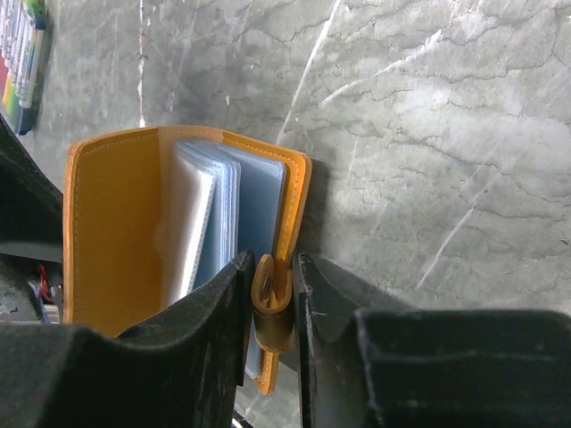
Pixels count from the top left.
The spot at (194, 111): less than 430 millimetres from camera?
yep
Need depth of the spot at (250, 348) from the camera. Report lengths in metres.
0.161
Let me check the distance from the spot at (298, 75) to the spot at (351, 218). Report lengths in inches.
2.2
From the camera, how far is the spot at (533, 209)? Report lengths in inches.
3.9
